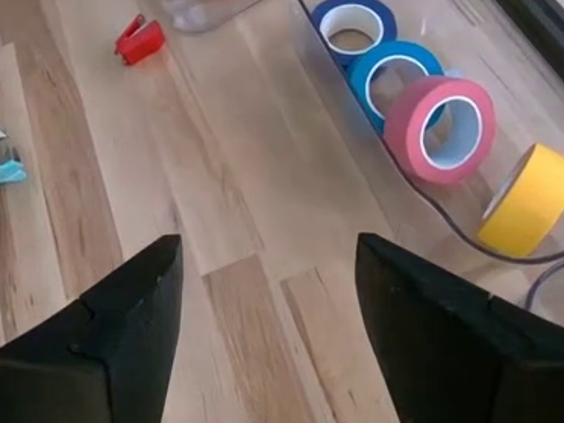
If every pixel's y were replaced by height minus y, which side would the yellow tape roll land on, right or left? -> right
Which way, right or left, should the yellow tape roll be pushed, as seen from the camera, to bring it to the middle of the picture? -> left
